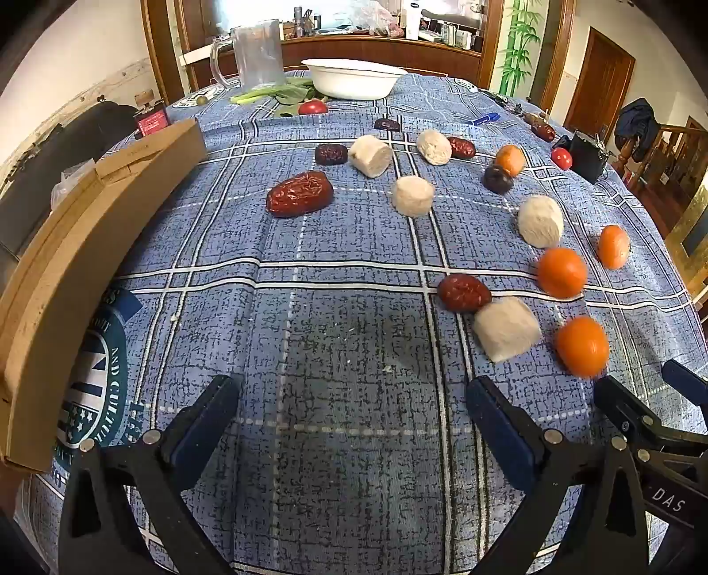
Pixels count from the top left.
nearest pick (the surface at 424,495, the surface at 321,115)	the surface at 424,495
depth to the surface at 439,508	81 mm
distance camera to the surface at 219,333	123 mm
